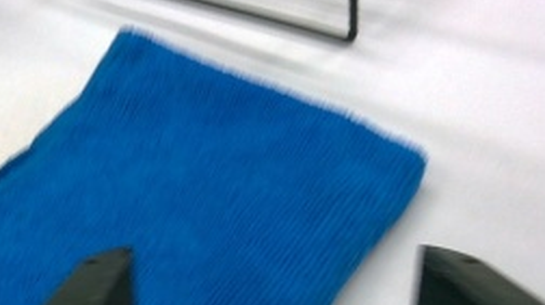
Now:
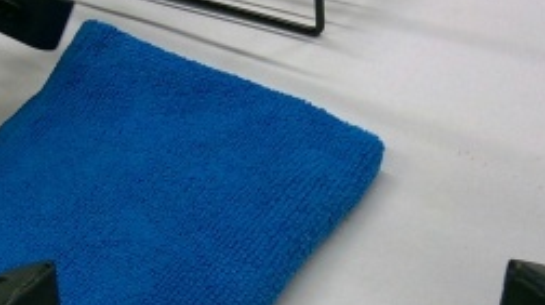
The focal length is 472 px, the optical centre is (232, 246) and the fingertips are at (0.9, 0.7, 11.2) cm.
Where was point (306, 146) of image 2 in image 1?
[349, 159]
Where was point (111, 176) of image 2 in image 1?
[153, 187]
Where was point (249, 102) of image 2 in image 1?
[289, 115]
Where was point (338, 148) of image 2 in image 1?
[381, 162]
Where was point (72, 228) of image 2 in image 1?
[117, 240]
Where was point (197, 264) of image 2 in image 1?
[249, 279]
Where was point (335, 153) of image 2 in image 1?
[378, 167]
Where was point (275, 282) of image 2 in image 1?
[326, 298]
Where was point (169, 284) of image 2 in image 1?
[222, 298]
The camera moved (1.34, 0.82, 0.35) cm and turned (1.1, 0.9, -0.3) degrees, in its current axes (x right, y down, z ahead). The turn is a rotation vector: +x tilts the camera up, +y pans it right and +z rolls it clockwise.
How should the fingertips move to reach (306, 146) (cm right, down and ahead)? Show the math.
In image 1: (349, 159)
Lens distortion: small
Without the rotation = (349, 159) rotated by (-1.1, -0.9, 0.3) degrees = (341, 169)
Disparity in x = 341 − 306 = 35 px
Pixels from centre = 341 − 232 = 109 px
Depth = (focal length × move right − pixels from centre × move ahead) ÷ disparity = (472 × 1.34 − 109 × 0.35) ÷ 35 = (632.48 − 38.15) ÷ 35 = 594.33 ÷ 35 = 17.0 cm
Right of the camera = (x − centre x) × depth ÷ focal length = (306 − 232) × 17.0 ÷ 472 = 2.7 cm
Down from the camera = (y − centre y) × depth ÷ focal length = (146 − 246) × 17.0 ÷ 472 = -3.6 cm
From the fingertips = (right, down, depth) − fingertips = (2.7, -3.6, 17.0) − (0.9, 0.7, 11.2) = (1.8, -4.3, 5.8) cm
Is that point where the fingertips would close? no
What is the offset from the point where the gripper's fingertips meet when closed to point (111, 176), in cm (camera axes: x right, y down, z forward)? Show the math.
In image 1: (153, 187)
Lens distortion: small
Without the rotation = (153, 187) rotated by (-1.1, -0.9, 0.3) degrees = (146, 196)
Disparity in x = 146 − 111 = 35 px
Pixels from centre = 146 − 232 = -86 px
Depth = (focal length × move right − pixels from centre × move ahead) ÷ disparity = (472 × 1.34 − (-86) × 0.35) ÷ 35 = (632.48 − (-30.1)) ÷ 35 = 662.58 ÷ 35 = 18.9 cm
Right of the camera = (x − centre x) × depth ÷ focal length = (111 − 232) × 18.9 ÷ 472 = -4.8 cm
Down from the camera = (y − centre y) × depth ÷ focal length = (176 − 246) × 18.9 ÷ 472 = -2.8 cm
From the fingertips = (right, down, depth) − fingertips = (-4.8, -2.8, 18.9) − (0.9, 0.7, 11.2) = (-5.7, -3.5, 7.7) cm
Is that point where the fingertips would close? no
